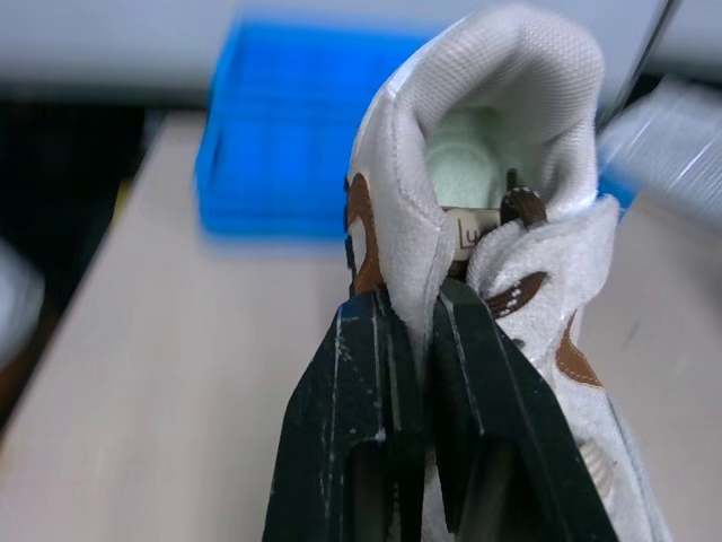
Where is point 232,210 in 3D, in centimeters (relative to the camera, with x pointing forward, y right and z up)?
(34.4, -10.1, 4.6)

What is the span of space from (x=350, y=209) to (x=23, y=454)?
236 mm

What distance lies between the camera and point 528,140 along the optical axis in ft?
0.354

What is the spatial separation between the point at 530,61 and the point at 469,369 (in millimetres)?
65

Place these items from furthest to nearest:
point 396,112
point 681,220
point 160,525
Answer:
point 681,220
point 160,525
point 396,112

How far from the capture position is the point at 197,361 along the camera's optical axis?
0.276 metres

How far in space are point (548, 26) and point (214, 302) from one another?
0.279 m

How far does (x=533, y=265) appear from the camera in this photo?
8.9 centimetres

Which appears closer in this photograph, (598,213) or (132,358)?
(598,213)

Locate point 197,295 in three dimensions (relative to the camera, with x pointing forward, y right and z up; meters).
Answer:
(0.318, -0.120, -0.019)

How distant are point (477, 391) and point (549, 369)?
1.50 inches

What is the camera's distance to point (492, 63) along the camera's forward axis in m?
0.086

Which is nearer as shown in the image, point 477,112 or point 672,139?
point 477,112

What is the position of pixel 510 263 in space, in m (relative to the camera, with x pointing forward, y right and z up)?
(0.088, 0.029, 0.001)

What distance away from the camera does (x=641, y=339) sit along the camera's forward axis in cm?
33.0

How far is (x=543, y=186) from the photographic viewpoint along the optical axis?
0.347 feet

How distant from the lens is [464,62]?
8.4 cm

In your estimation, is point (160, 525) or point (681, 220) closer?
point (160, 525)

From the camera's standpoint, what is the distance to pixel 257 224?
1.157ft

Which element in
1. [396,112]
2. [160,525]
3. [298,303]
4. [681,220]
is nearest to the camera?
[396,112]

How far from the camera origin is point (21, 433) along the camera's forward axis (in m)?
0.230

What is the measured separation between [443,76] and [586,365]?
6.6 cm

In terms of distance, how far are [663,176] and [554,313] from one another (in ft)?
1.701
